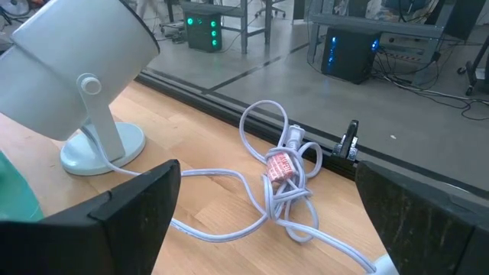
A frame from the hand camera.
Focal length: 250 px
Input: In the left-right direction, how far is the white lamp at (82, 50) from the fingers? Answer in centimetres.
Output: left: 16.8 centimetres
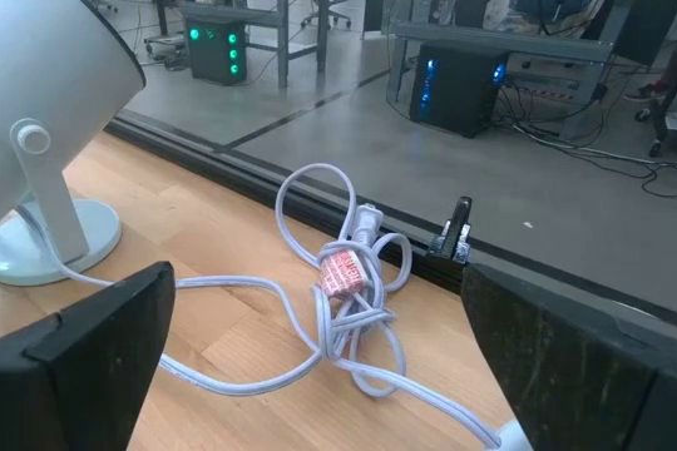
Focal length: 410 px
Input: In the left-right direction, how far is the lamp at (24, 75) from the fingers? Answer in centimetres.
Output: left: 16.2 centimetres
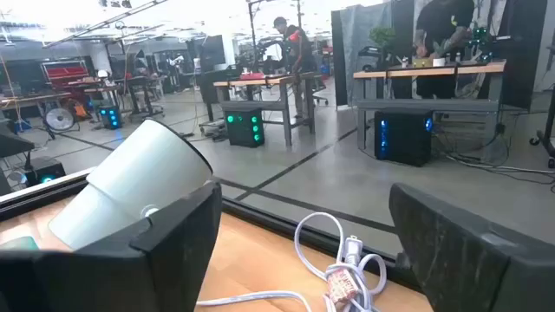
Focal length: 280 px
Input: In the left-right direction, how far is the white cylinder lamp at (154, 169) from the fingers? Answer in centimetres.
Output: left: 13.7 centimetres
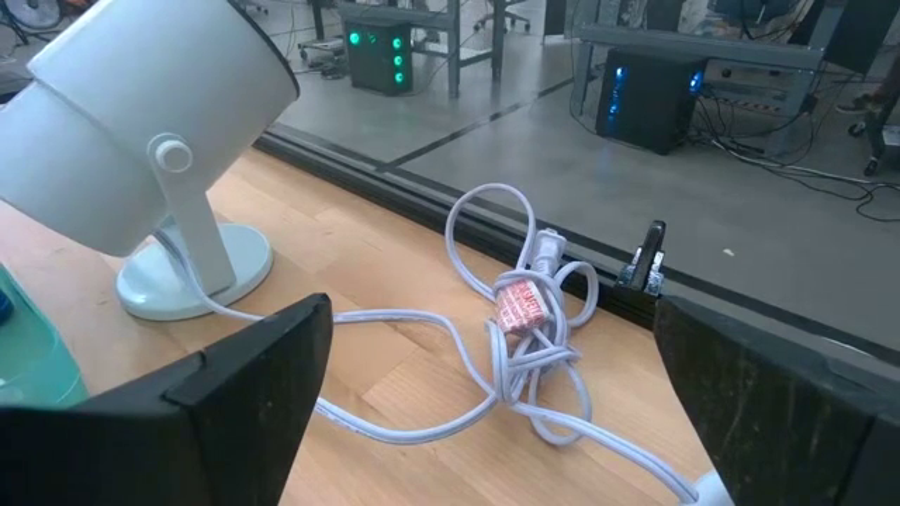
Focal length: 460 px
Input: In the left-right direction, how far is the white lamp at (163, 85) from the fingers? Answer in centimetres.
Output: left: 16.2 centimetres
